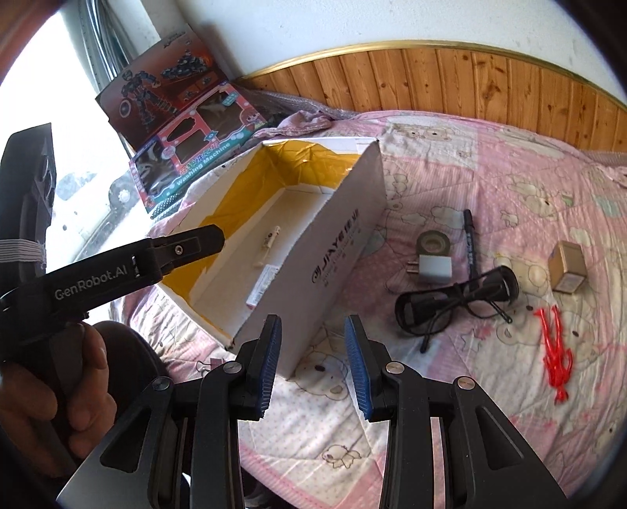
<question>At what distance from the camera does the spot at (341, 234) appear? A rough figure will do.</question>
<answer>261 millimetres or so.</answer>
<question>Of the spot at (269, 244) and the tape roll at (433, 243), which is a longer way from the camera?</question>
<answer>It's the spot at (269, 244).</answer>
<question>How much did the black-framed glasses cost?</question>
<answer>The photo doesn't show what the glasses cost, so I can't tell.</answer>
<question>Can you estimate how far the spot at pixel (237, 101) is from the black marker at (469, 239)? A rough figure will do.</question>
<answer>Just about 783 millimetres.</answer>
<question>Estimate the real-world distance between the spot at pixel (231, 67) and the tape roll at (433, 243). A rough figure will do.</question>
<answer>Best guess: 941 millimetres.</answer>
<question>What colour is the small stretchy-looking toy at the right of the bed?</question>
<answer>Red</answer>
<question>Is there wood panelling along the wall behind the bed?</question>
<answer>Yes, there is wood panelling behind the bed.</answer>
